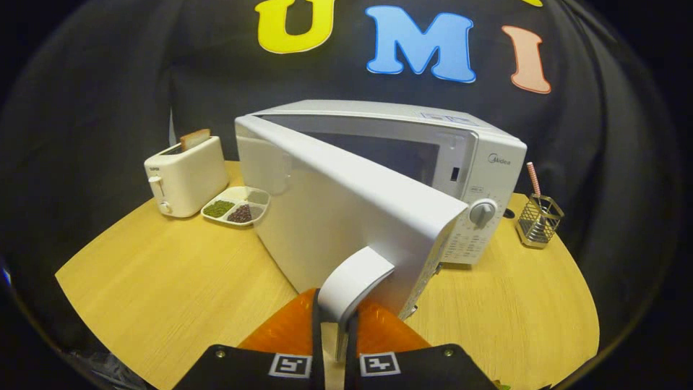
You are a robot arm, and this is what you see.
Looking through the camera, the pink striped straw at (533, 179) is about 15.8 inches away.
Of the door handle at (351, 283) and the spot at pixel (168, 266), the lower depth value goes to the door handle at (351, 283).
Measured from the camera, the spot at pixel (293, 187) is 7.5 inches away.
